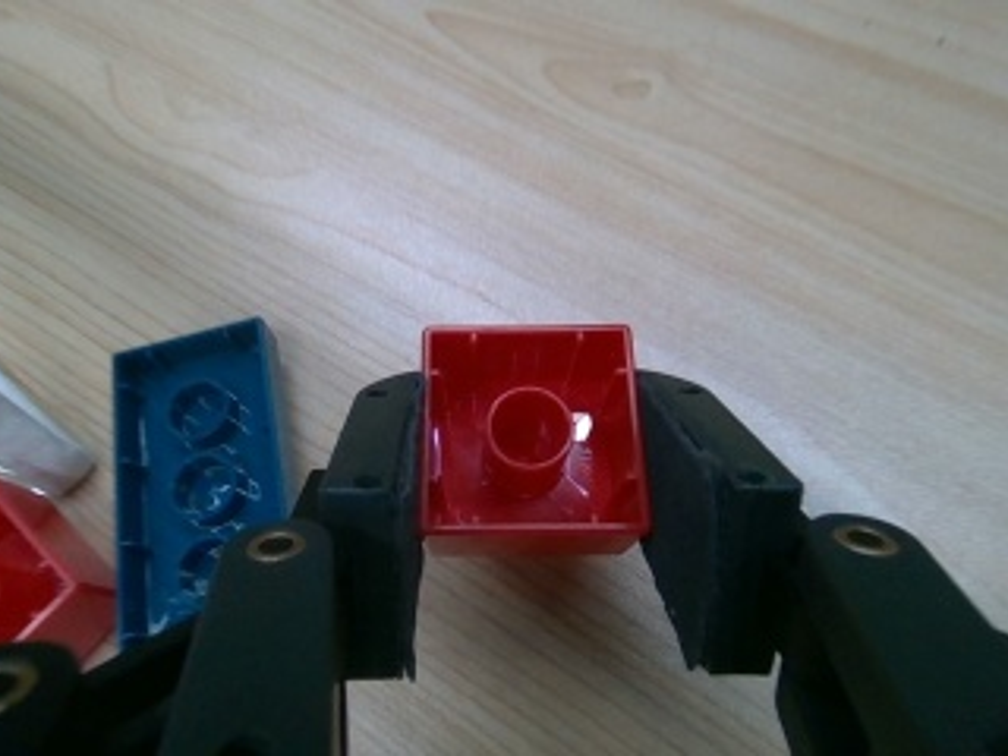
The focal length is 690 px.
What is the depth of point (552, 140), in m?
0.167
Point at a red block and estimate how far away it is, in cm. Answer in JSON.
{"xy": [530, 436], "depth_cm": 10.3}
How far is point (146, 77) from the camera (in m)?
0.190
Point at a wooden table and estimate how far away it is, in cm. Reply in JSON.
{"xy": [823, 203], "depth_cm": 15.2}
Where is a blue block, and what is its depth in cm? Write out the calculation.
Pixel: (193, 464)
Opposite edges: (114, 483), (287, 479)
Apparent size = sqrt((287 - 114)^2 + (483 - 479)^2) = 173 px
Physical size: about 3.1 cm
Distance = focal length * physical size / apparent size = 690 * 3.1 / 173 = 12.4 cm
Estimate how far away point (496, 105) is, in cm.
17.3
